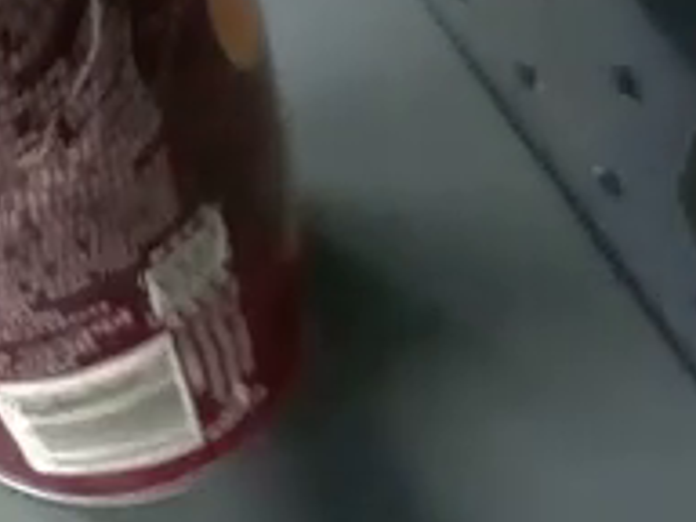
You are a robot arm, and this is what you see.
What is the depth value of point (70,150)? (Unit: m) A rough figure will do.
0.12 metres.
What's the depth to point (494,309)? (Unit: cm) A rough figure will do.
20 centimetres.
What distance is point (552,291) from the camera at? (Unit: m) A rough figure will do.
0.20 metres.
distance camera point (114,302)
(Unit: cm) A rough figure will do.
14 centimetres.
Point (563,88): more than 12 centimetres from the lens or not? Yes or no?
Yes.
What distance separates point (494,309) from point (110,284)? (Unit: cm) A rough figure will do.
9 centimetres.
